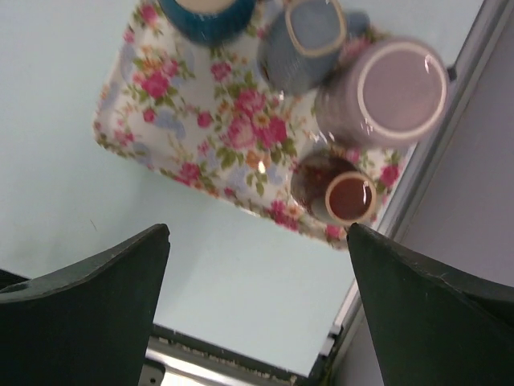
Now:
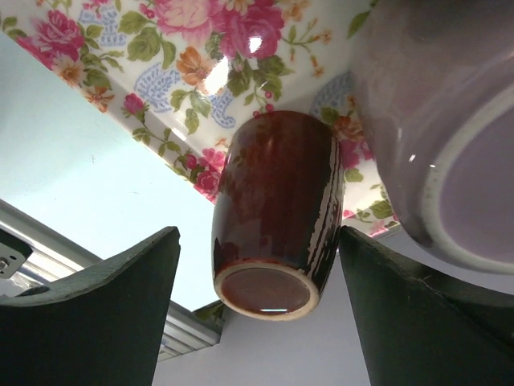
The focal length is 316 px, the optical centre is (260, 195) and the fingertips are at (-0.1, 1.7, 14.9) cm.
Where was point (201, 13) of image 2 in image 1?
[250, 134]
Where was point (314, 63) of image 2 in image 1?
[305, 133]
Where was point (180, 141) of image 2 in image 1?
[257, 203]
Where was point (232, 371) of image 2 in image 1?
out of view
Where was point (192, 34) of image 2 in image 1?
[249, 145]
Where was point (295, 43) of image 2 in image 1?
[293, 128]
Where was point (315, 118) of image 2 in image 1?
[318, 157]
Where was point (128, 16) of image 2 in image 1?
[219, 150]
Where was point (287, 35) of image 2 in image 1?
[288, 127]
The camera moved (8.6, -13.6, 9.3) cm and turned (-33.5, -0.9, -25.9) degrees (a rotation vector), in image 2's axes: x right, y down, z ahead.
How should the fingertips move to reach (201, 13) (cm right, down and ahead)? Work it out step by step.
Same point in image 1: (250, 134)
Lens distortion: small
Corrected for the turn = (250, 134) rotated by (33.5, 0.9, 25.9) degrees = (343, -102)
Shift in x = 343 - 201 = 142 px
Pixels from centre = 343 - 260 = 83 px
Depth = (focal length × move right - pixels from centre × move ahead) / shift = (316 × 8.6 - 83 × 9.3) / 142 = (2717.6 - 771.9) / 142 = 1945.7 / 142 = 13.7 cm
Right of the camera = (x - centre x) × depth / focal length = (201 - 260) × 13.7 / 316 = -2.6 cm
Down from the camera = (y - centre y) × depth / focal length = (13 - 195) × 13.7 / 316 = -7.9 cm
Offset = (right, down, depth) - fingertips = (-2.6, -7.9, 13.7) - (-0.1, 1.7, 14.9) = (-2.5, -9.6, -1.2) cm
Between the fingers? no
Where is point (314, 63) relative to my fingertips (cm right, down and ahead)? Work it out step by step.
Same point in image 1: (305, 133)
Lens distortion: small
Corrected for the turn = (305, 133) rotated by (33.5, 0.9, 25.9) degrees = (408, -65)
Shift in y = -65 - 63 = -128 px
Pixels from centre = -65 - 195 = -260 px
Depth = (focal length × move down - pixels from centre × move ahead) / shift = (316 × (-13.6) - (-260) × 9.3) / (-128) = (-4297.6 - (-2418)) / (-128) = -1879.6 / (-128) = 14.7 cm
Right of the camera = (x - centre x) × depth / focal length = (314 - 260) × 14.7 / 316 = 2.5 cm
Down from the camera = (y - centre y) × depth / focal length = (63 - 195) × 14.7 / 316 = -6.1 cm
Offset = (right, down, depth) - fingertips = (2.5, -6.1, 14.7) - (-0.1, 1.7, 14.9) = (2.6, -7.8, -0.2) cm
Between the fingers? no
